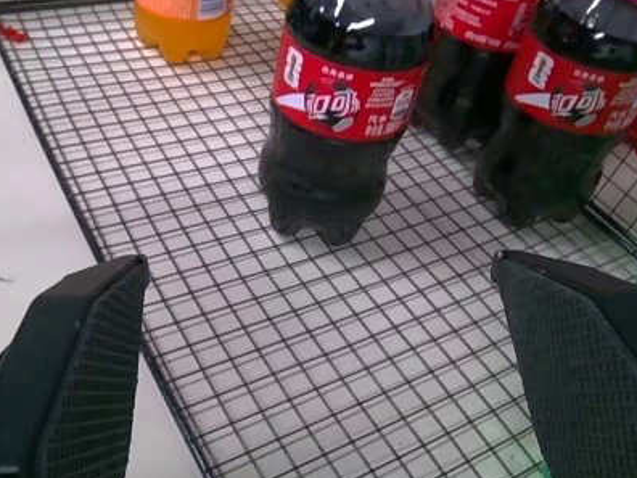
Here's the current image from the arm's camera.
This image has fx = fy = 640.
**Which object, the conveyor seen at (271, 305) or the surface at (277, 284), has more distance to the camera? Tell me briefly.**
I don't see any conveyor in this image.

